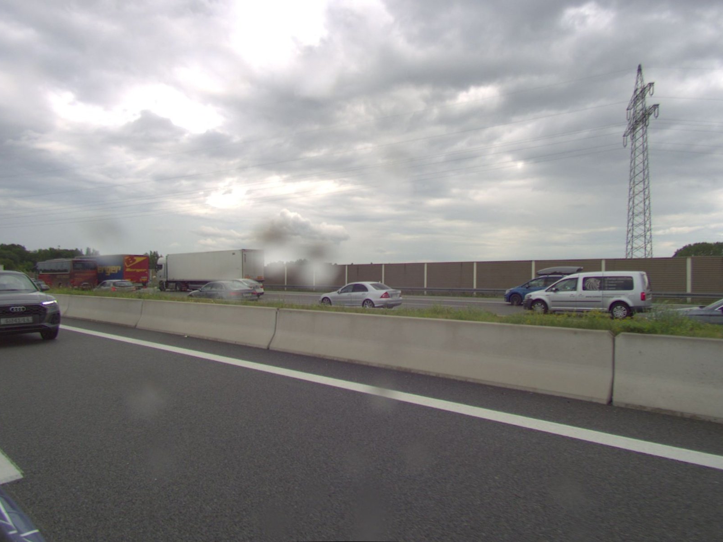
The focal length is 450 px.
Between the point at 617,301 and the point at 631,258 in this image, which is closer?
the point at 617,301

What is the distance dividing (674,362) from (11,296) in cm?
1463

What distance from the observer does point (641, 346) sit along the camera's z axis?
16.5 ft

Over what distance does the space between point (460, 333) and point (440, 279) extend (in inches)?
1403

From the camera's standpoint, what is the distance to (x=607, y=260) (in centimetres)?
3292

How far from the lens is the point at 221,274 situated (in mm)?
42350

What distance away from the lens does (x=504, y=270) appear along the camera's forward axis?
1490 inches

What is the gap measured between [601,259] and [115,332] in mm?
32253

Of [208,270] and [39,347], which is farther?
[208,270]

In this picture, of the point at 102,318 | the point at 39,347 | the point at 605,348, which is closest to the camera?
the point at 605,348

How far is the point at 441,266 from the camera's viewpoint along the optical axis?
41.6 meters

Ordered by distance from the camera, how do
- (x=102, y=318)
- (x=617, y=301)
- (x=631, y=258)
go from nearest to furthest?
(x=102, y=318) → (x=617, y=301) → (x=631, y=258)

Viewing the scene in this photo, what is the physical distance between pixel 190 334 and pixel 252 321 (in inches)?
85.4

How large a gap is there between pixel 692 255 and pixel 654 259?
2.10 m

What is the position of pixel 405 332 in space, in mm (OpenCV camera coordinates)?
(671, 918, 6948)

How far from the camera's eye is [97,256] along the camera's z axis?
48839mm

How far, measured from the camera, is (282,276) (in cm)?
5567

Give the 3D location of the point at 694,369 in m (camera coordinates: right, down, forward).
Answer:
(3.39, 0.97, 4.70)

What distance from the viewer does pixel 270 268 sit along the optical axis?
41.5 meters

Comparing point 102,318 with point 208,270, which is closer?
point 102,318

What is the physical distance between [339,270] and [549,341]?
4438 cm

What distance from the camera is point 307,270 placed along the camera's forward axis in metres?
52.8

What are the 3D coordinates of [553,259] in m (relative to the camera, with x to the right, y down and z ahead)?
(14.82, -0.85, 35.21)
